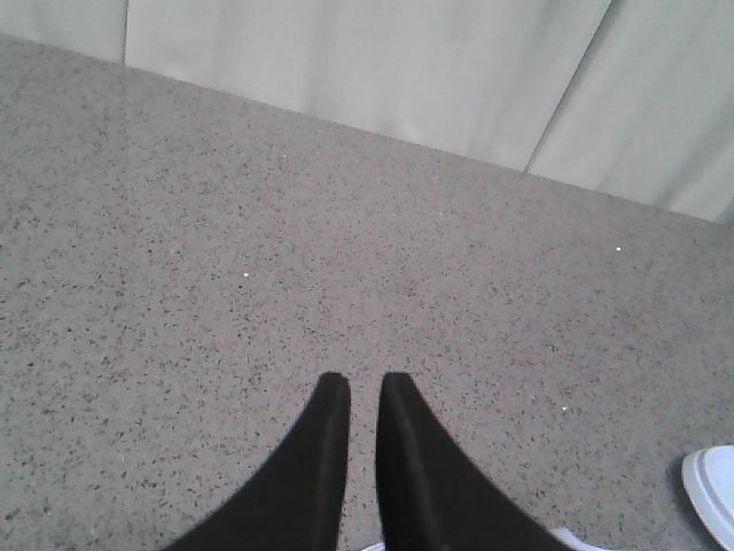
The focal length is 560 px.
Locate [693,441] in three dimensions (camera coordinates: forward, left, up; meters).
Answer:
(0.413, -0.236, -0.137)

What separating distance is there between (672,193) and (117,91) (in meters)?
0.61

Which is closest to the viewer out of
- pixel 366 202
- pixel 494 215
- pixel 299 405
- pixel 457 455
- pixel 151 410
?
pixel 457 455

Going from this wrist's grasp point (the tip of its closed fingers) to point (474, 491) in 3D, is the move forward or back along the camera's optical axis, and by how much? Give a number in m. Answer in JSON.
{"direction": "back", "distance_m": 0.043}

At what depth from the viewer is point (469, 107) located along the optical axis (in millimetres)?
593

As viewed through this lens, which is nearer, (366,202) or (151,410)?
(151,410)

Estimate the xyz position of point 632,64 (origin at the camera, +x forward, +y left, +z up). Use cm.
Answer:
(55.9, -26.0, 18.4)

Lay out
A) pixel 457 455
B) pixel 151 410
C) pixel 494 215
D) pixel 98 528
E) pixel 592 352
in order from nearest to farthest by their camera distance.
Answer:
pixel 457 455 → pixel 98 528 → pixel 151 410 → pixel 592 352 → pixel 494 215

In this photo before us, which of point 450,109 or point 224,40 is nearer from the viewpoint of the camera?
point 224,40

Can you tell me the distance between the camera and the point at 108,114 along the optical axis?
1.585ft

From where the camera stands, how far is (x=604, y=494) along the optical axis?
1.173 ft

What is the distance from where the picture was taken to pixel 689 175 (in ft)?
2.17

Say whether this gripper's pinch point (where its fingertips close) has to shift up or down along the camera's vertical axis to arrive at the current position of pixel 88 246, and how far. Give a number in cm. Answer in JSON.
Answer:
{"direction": "up", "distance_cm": 3.7}

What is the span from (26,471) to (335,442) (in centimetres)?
25.3

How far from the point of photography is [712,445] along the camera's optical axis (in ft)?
1.37

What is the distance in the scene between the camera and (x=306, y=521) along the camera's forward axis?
0.215 ft

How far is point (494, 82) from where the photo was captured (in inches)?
22.80

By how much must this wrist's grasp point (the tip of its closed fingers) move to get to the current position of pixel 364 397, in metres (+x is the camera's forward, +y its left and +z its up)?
(0.239, 0.002, -0.058)

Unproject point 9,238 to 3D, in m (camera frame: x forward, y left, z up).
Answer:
(0.362, 0.227, 0.009)

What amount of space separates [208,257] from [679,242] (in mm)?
509

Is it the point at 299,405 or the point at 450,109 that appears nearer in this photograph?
the point at 299,405

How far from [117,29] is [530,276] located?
437 mm

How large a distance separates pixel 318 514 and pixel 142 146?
17.84 inches

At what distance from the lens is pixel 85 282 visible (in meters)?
0.35

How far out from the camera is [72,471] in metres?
0.28

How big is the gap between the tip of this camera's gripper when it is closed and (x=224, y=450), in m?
0.22

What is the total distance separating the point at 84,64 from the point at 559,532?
53.6 centimetres
